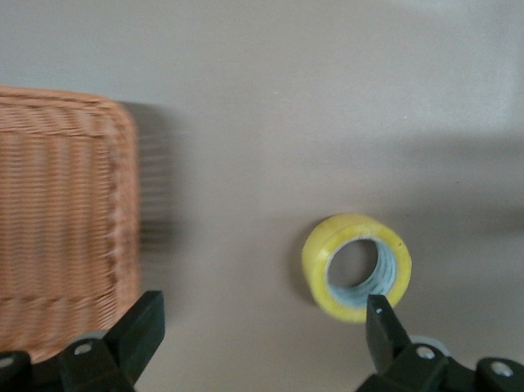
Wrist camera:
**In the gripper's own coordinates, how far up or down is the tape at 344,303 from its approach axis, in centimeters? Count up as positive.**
-8.5

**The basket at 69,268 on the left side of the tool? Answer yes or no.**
yes

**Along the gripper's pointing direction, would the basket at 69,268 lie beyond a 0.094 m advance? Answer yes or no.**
yes

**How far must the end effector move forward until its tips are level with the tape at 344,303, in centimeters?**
19.8

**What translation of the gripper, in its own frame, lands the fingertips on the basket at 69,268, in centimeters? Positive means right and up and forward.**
[-22.0, -4.5, 19.3]

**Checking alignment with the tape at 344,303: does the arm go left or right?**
right

